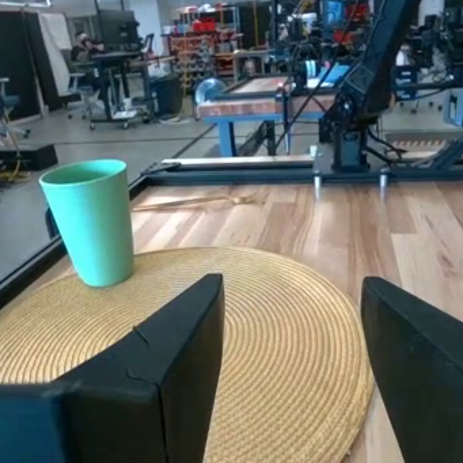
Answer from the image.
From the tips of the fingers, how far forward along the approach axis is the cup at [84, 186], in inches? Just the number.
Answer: 12.0
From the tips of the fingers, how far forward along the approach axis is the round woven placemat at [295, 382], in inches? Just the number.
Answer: 6.6
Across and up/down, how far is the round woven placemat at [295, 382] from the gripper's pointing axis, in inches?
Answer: right: 0.6 / down: 6.5
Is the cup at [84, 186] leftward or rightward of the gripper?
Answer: left
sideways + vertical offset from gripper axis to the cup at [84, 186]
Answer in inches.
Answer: left: 7.0 / down: 2.1
